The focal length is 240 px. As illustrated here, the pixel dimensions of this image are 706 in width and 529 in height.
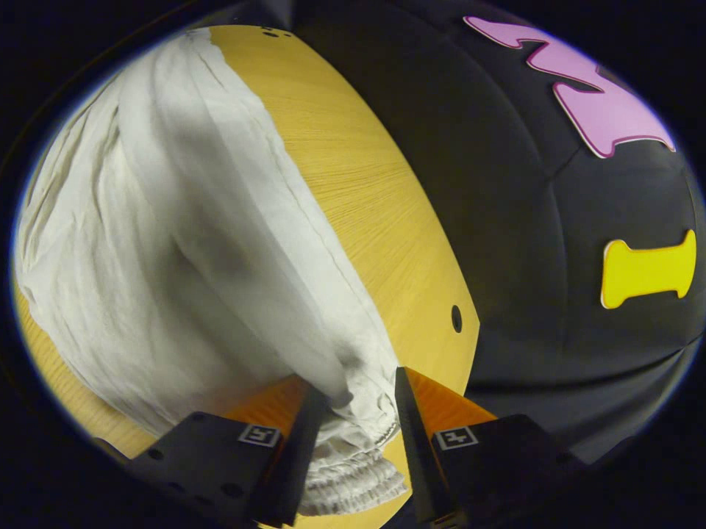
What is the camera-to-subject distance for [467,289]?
0.497m

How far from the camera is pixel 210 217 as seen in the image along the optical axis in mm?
121

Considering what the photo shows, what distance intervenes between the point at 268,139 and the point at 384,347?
23.9cm

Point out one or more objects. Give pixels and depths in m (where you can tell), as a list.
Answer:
- gathered elastic waist [348, 477]
- trousers [179, 235]: 0.105 m
- table [363, 191]: 0.274 m

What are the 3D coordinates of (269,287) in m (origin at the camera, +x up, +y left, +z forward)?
(-0.016, 0.052, 0.140)

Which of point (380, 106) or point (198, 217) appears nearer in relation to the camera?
point (198, 217)

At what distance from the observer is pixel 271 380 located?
0.121m

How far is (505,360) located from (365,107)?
2.579 feet

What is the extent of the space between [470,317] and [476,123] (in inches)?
17.53

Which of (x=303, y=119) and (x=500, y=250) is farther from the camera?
(x=500, y=250)

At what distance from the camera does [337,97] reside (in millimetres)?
327

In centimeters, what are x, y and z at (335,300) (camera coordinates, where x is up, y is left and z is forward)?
(-3.2, 1.3, 18.0)

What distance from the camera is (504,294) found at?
441 mm

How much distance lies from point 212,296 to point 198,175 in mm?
88

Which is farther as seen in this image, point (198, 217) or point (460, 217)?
point (460, 217)

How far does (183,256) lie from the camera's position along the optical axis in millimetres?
106

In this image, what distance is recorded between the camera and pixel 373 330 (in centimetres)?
19.9

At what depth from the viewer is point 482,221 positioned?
1.309 ft
